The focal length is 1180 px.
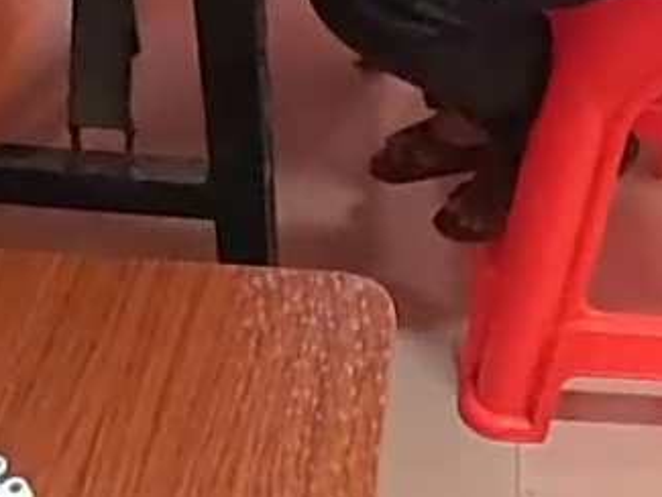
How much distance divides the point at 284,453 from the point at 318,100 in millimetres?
952

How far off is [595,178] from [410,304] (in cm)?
42.6

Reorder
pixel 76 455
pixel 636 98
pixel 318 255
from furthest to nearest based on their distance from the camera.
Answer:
pixel 318 255 > pixel 636 98 > pixel 76 455

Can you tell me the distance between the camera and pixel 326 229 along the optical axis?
1.38 meters

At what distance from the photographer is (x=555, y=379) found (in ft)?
3.62

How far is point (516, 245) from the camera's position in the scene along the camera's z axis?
1.09 meters

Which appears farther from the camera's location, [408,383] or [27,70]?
[27,70]

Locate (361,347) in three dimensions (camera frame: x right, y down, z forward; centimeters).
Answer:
(1.4, 4.4, 51.8)

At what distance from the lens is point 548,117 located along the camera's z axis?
0.99 m

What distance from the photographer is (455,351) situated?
1215mm

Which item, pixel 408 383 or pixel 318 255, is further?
pixel 318 255

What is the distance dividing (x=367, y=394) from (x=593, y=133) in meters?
0.54

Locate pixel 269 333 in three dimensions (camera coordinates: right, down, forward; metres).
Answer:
(-0.027, 0.038, 0.523)

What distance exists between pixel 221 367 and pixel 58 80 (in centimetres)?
107.0

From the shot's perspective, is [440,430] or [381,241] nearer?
[440,430]

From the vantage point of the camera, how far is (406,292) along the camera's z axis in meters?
1.39

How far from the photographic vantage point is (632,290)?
1.45 metres

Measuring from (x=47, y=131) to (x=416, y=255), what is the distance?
1.674ft

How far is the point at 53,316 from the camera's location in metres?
0.52

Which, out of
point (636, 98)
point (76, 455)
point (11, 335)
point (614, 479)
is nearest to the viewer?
point (76, 455)

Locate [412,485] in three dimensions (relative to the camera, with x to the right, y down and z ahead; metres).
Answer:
(0.075, 0.220, 1.079)

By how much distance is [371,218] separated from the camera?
1.39 meters

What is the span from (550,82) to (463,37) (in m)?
0.12
